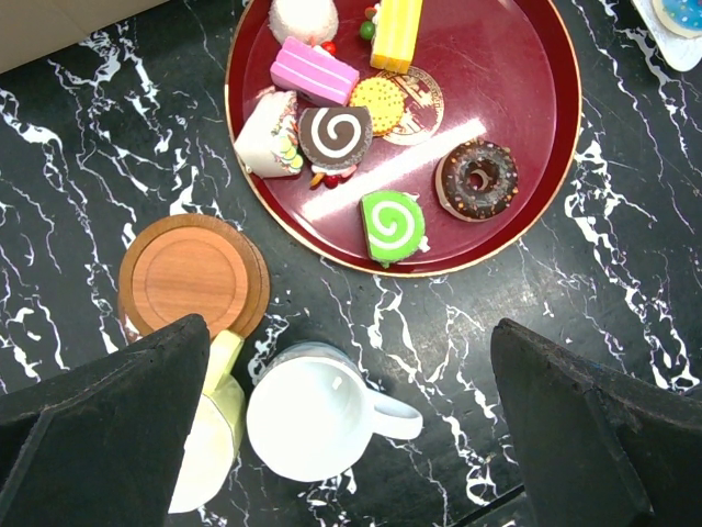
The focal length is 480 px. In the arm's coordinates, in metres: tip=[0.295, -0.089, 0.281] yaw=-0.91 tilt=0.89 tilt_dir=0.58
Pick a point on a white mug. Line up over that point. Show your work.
White mug: at (317, 414)
Going straight down, the gripper lands at: (320, 291)
Error right in the picture ≈ -0.004 m
Error up in the picture ≈ -0.085 m
Picture right, in the arm's axes = (cos(yaw), sin(yaw)) = (cos(-0.91), sin(-0.91)) = (0.614, -0.790)
Picture up, in the arm's axes = (-sin(yaw), cos(yaw)) = (0.790, 0.614)
Move = error right × picture right + error up × picture up = -0.004 × (0.614, -0.790) + (-0.085) × (0.790, 0.614) = (-0.070, -0.049) m
New position = tip + move = (0.295, -0.089) + (-0.070, -0.049) = (0.225, -0.138) m
Distance to move = √((-0.070)² + (-0.049)²) = 0.085 m
Already lined up (within 0.02 m)? 0.085 ≥ 0.02, so no
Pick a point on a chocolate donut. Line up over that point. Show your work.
Chocolate donut: at (478, 158)
Going straight down, the gripper lands at: (320, 291)
Error right in the picture ≈ 0.127 m
Error up in the picture ≈ 0.110 m
Picture right, in the arm's axes = (cos(yaw), sin(yaw)) = (cos(-0.91), sin(-0.91)) = (0.614, -0.790)
Picture up, in the arm's axes = (-sin(yaw), cos(yaw)) = (0.790, 0.614)
Move = error right × picture right + error up × picture up = 0.127 × (0.614, -0.790) + 0.110 × (0.790, 0.614) = (0.165, -0.033) m
New position = tip + move = (0.295, -0.089) + (0.165, -0.033) = (0.460, -0.122) m
Distance to move = √(0.165² + (-0.033)²) = 0.168 m
Already lined up (within 0.02 m)? 0.168 ≥ 0.02, so no
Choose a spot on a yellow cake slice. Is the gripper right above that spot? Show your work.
Yellow cake slice: at (397, 24)
Going straight down, the gripper lands at: (320, 291)
Error right in the picture ≈ 0.060 m
Error up in the picture ≈ 0.219 m
Picture right, in the arm's axes = (cos(yaw), sin(yaw)) = (cos(-0.91), sin(-0.91)) = (0.614, -0.790)
Picture up, in the arm's axes = (-sin(yaw), cos(yaw)) = (0.790, 0.614)
Move = error right × picture right + error up × picture up = 0.060 × (0.614, -0.790) + 0.219 × (0.790, 0.614) = (0.210, 0.087) m
New position = tip + move = (0.295, -0.089) + (0.210, 0.087) = (0.505, -0.002) m
Distance to move = √(0.210² + 0.087²) = 0.227 m
Lined up (within 0.02 m)? 0.227 ≥ 0.02, so no
